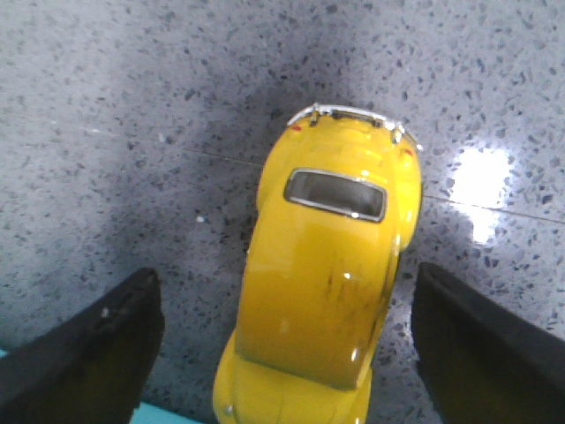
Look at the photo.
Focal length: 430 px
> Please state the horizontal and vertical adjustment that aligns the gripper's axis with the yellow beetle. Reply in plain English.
10 mm to the right and 17 mm up, then it's aligned.
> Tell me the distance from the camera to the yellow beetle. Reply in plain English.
The camera is 104 mm from the yellow beetle.
